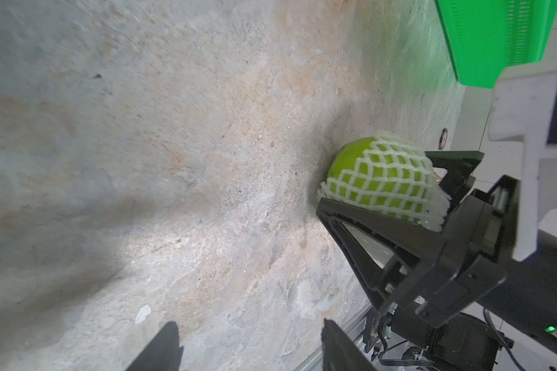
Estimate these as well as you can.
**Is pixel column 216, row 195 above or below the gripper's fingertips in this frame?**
above

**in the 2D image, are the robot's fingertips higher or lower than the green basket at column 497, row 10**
lower

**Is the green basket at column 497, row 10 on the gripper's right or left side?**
right

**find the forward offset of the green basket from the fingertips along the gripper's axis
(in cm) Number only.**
25.4

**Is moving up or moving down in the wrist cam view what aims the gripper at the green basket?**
up

